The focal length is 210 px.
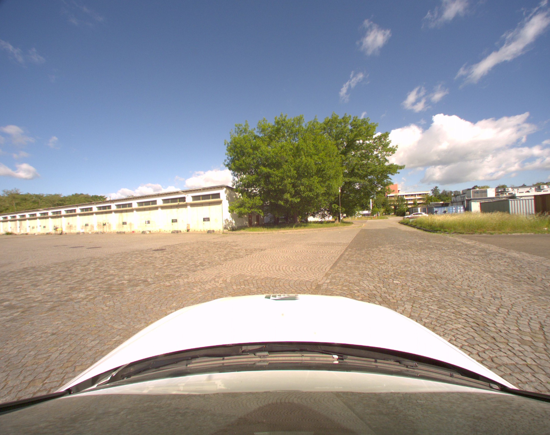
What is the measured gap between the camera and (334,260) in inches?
267

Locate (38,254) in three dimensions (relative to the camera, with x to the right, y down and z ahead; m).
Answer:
(-14.52, 2.26, 12.42)

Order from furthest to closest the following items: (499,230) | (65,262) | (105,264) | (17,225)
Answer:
(17,225) → (499,230) → (65,262) → (105,264)

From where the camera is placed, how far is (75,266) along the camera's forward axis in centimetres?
759

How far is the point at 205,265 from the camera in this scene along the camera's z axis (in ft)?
23.2

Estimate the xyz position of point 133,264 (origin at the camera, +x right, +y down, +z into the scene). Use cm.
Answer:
(-532, 176, 752)

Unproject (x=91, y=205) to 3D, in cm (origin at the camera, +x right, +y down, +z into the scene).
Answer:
(-3465, -201, 3810)

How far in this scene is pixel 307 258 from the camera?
24.2ft

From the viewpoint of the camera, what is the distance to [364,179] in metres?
32.4

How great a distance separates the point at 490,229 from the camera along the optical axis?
45.6 feet

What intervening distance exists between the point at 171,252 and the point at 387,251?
1000 centimetres

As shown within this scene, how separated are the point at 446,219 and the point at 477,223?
2.34 m

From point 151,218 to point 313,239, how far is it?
91.9ft

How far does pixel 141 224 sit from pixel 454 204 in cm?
6555

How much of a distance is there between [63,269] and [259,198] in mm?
16513

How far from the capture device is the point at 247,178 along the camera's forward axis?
22250mm

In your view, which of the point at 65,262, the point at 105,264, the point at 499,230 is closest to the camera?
the point at 105,264

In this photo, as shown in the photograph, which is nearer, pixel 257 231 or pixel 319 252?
pixel 319 252

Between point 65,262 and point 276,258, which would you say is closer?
point 276,258

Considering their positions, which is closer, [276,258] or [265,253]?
[276,258]

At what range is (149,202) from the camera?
31371 mm

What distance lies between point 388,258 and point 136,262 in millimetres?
9259

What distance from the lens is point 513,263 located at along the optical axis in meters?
5.78
